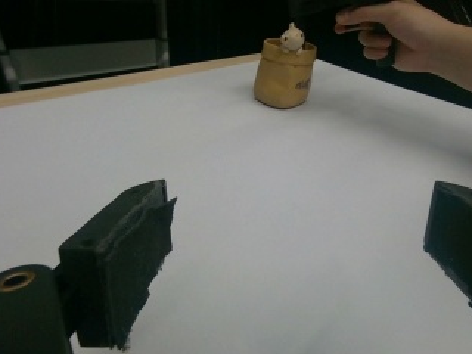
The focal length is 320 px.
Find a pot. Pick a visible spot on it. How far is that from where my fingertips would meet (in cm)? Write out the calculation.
Where the fingertips would meet: pixel (299, 195), depth ≈ 11.2 cm
Pot: pixel (285, 73), depth ≈ 41.1 cm
Ahead = object depth − fingertip depth = 41.1 − 11.2 = 29.9 cm
Right of the fingertips ≈ 1.1 cm
Down from the fingertips ≈ -13.9 cm
Total distance = √(ahead² + right² + down²) = √(29.9² + 1.1² + (-13.9)²) = 33.0 cm
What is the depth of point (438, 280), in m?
0.223
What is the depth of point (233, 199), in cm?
26.6
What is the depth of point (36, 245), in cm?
20.1
